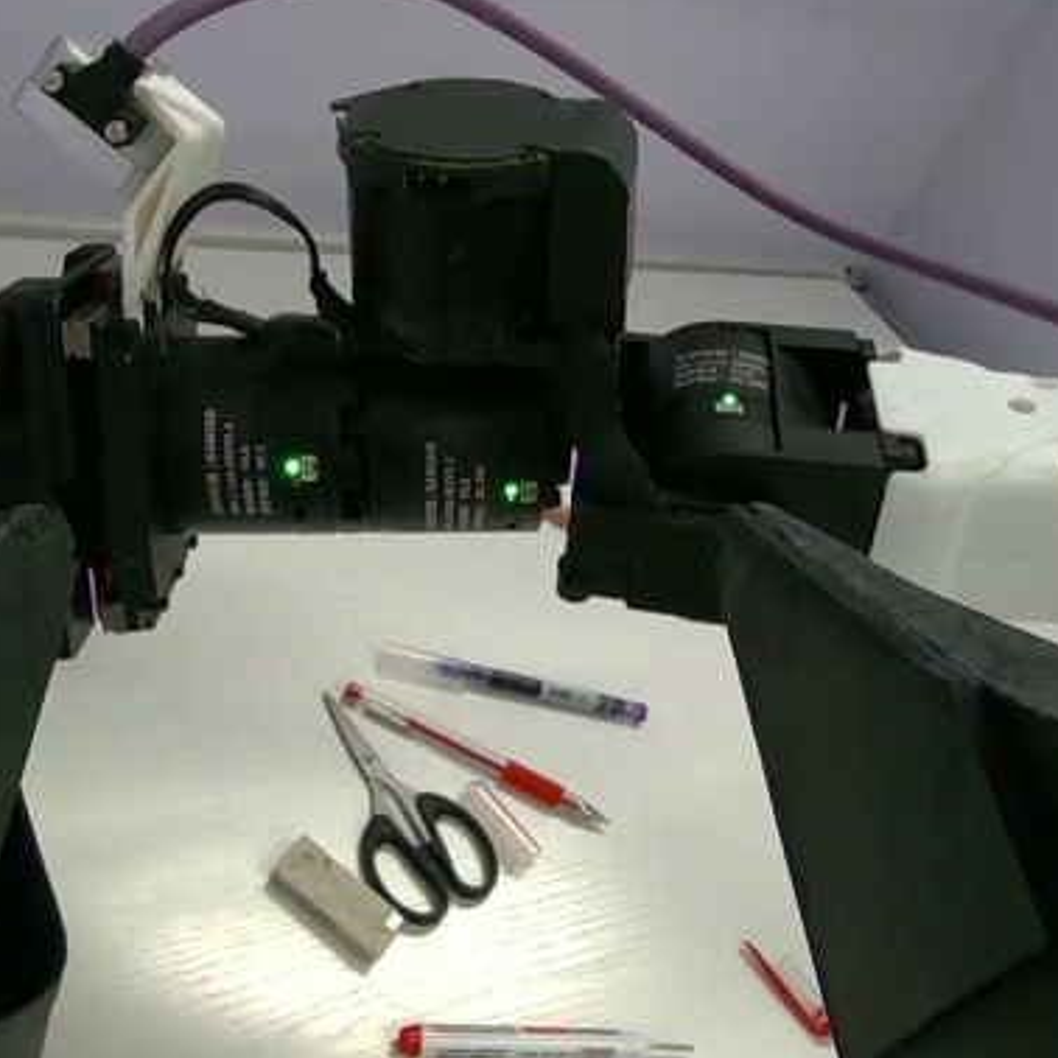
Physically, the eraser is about 5.6 centimeters in length.
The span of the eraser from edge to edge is 2.6 centimeters.
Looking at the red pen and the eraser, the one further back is the red pen.
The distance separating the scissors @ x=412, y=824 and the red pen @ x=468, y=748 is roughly 4.9 centimeters.
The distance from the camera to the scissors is 48.1 centimeters.
